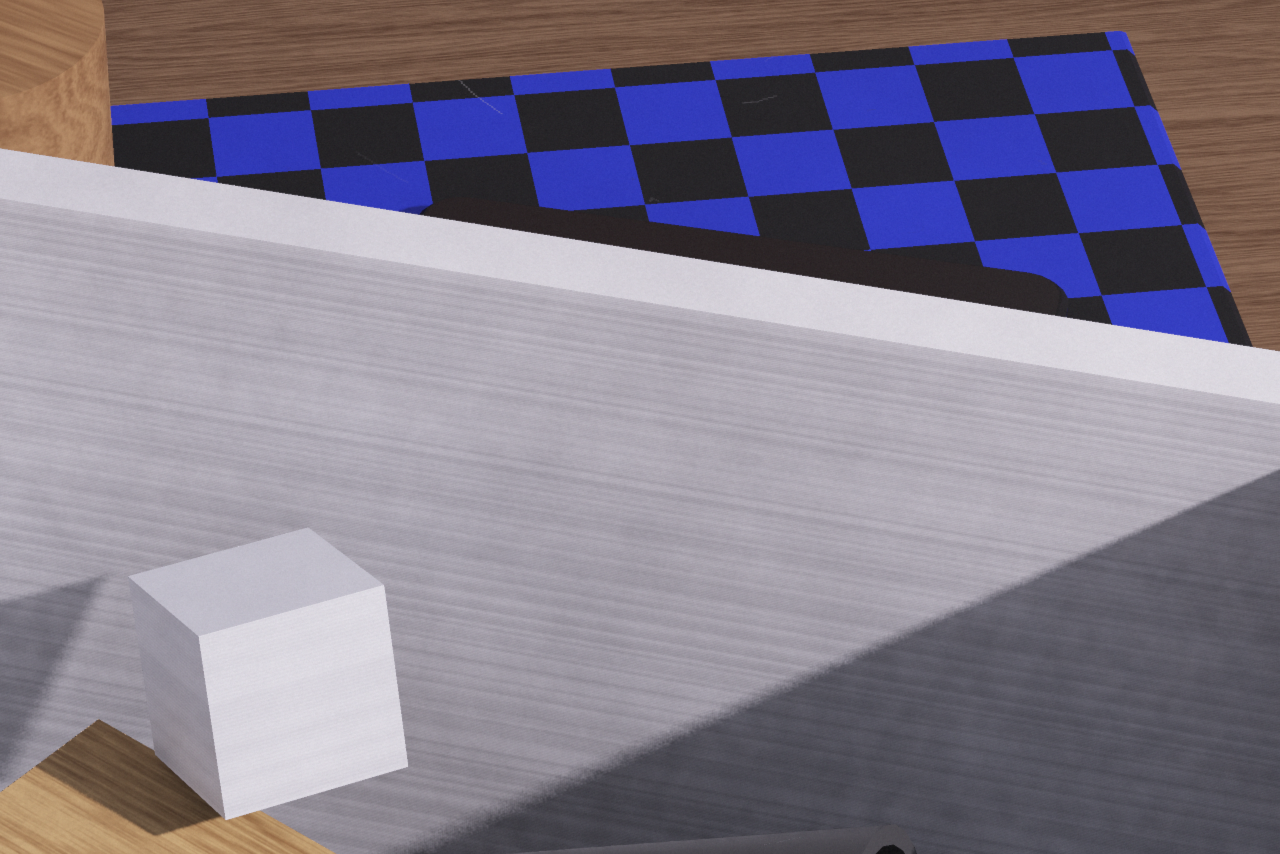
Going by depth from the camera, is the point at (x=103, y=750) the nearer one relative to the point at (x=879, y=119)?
Yes
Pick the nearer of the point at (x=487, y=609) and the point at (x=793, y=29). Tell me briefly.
Closer: the point at (x=487, y=609)
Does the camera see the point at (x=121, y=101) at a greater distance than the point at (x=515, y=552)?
Yes
